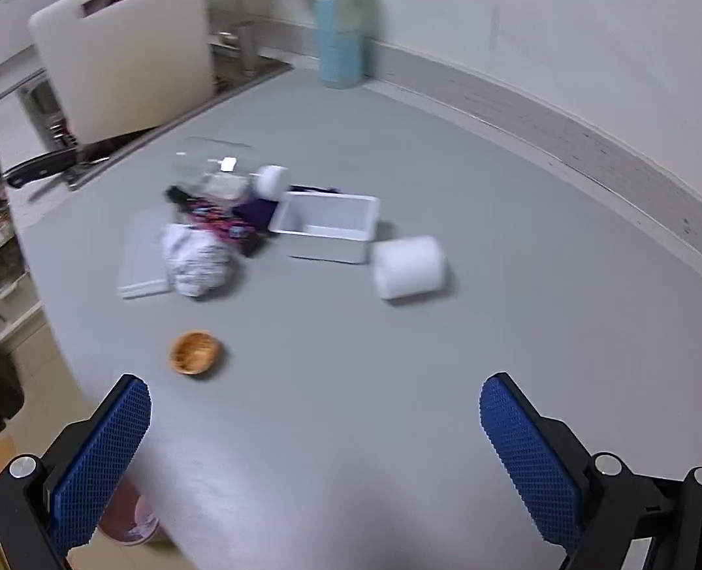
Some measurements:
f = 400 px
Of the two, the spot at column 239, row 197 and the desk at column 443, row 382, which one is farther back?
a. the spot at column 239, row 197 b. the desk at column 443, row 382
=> a. the spot at column 239, row 197
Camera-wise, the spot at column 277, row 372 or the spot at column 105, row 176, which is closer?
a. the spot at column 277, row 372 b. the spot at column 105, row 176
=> a. the spot at column 277, row 372
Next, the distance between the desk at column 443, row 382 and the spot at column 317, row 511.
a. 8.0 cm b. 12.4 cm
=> b. 12.4 cm
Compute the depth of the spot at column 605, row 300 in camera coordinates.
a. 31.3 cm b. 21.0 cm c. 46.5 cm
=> a. 31.3 cm
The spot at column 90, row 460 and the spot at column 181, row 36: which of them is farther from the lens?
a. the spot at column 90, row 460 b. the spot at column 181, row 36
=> b. the spot at column 181, row 36
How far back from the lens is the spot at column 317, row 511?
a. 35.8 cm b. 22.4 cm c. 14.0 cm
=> b. 22.4 cm
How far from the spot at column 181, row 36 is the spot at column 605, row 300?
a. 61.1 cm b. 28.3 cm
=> a. 61.1 cm
